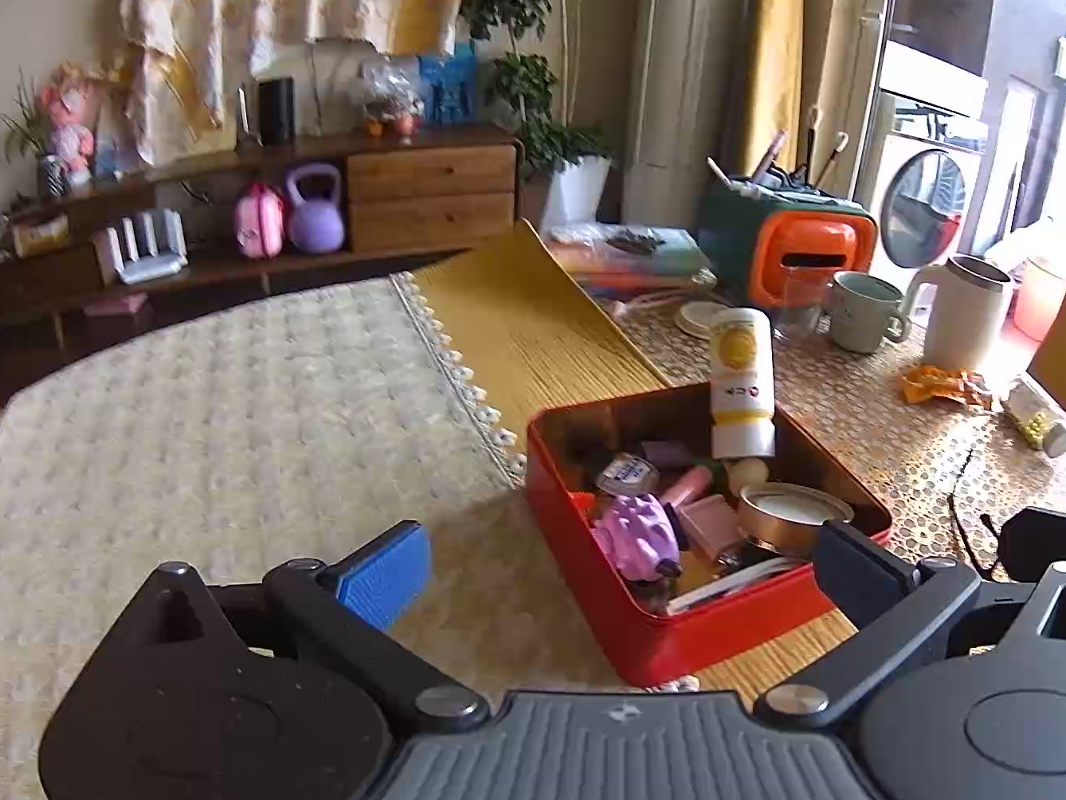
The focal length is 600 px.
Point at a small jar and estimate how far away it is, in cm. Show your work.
Position in the image: (627, 474)
Edges: (597, 481), (655, 469)
Size in the image = sqrt((655 - 597)^2 + (481 - 469)^2) = 59 px
Actual size: about 4.0 cm
Distance from the camera = focal length * actual size / size in the image = 600 * 4.0 / 59 = 40.7 cm
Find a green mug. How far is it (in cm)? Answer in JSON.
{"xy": [864, 311], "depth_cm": 62.2}
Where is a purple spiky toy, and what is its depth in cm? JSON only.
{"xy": [637, 538], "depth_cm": 31.9}
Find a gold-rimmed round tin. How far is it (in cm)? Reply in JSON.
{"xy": [793, 510], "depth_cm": 35.7}
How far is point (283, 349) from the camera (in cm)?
53.4
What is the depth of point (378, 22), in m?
1.416
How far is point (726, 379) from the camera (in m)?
0.408
